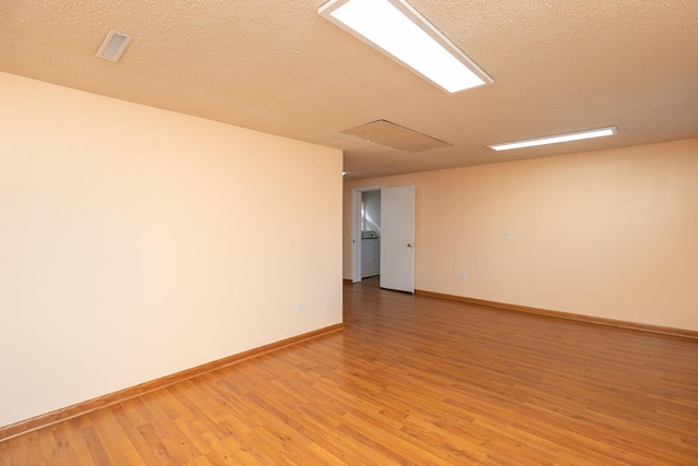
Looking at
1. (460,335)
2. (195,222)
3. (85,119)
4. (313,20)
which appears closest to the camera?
(313,20)

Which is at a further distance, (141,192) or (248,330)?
(248,330)

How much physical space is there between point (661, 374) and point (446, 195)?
362 centimetres

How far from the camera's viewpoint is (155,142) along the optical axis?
2.66 metres

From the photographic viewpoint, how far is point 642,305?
13.4 ft

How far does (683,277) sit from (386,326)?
352cm

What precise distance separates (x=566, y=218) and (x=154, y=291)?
504 cm

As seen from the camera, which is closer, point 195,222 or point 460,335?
point 195,222

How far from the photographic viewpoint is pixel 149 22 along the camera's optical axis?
1534 mm

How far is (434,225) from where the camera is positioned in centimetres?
596

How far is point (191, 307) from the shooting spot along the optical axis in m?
2.90

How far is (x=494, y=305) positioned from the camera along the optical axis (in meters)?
5.27

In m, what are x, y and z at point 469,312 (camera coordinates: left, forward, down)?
(-1.82, 4.96, 1.20)

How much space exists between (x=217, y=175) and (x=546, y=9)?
8.73 ft

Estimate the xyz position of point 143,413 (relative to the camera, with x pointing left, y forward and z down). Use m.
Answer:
(1.45, 2.31, 1.27)

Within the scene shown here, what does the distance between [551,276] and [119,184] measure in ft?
17.3

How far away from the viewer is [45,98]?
7.18ft

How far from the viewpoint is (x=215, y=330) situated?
3.05 metres

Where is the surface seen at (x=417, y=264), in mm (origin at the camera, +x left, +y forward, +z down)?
(-1291, 6219, 599)

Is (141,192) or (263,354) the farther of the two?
(263,354)

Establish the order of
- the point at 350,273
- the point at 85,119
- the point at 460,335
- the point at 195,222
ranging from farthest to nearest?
the point at 350,273 > the point at 460,335 > the point at 195,222 > the point at 85,119

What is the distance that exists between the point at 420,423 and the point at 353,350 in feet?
4.47

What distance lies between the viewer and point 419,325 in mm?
4305
